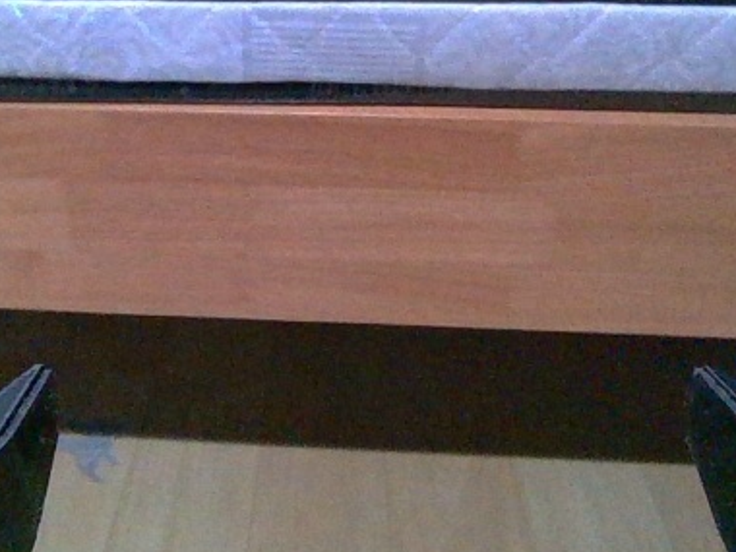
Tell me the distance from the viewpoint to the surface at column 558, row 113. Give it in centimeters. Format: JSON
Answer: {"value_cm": 46.0}
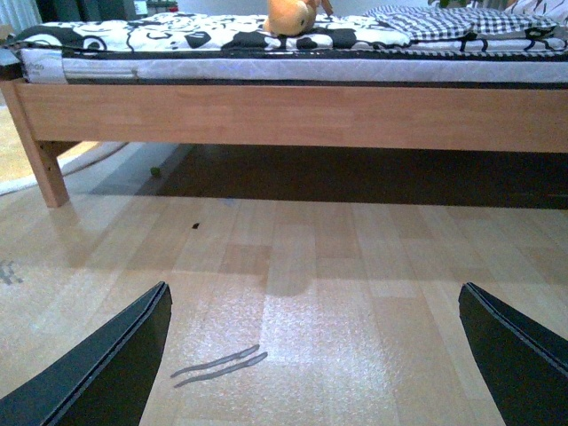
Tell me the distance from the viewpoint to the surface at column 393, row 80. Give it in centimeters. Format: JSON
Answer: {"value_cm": 97.4}
